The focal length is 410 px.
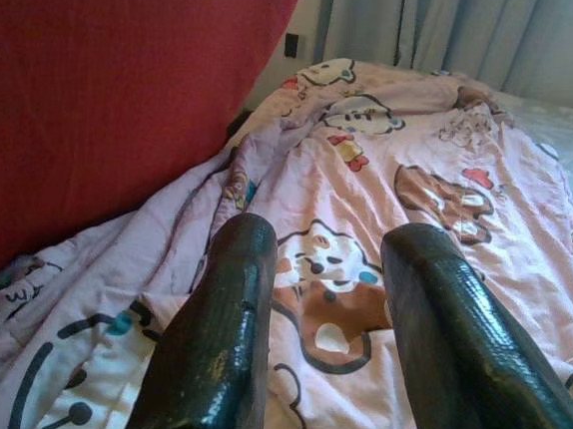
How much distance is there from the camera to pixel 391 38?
1.35 meters

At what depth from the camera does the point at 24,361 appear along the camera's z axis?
1.145 ft

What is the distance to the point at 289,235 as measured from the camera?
0.60 meters

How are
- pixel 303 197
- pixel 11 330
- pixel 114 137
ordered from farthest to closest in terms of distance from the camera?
pixel 303 197, pixel 114 137, pixel 11 330

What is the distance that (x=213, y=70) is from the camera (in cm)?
54.0

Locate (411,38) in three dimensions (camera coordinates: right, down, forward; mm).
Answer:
(419, -591, 1327)

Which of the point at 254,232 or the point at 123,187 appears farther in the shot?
the point at 123,187

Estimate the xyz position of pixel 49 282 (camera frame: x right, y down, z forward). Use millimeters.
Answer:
(-240, 69, 408)

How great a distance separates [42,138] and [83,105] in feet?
0.15

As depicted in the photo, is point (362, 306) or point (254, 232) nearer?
point (254, 232)

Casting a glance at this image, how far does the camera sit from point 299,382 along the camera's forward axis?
0.37m

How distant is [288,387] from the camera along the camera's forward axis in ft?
1.17

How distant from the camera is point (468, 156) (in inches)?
34.44

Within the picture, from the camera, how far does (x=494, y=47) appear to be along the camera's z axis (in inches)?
50.18

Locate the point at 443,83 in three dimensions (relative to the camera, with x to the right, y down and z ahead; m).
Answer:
(0.425, -0.356, 1.072)

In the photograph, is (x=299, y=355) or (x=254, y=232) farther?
(x=299, y=355)

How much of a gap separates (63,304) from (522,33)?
4.700 ft

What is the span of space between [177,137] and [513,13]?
1.17 m

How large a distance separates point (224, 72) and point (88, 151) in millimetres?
238

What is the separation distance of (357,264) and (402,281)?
0.48 m

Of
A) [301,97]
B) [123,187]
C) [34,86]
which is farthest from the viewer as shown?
[301,97]

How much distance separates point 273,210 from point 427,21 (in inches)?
40.17

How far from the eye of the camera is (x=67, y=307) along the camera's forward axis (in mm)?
388
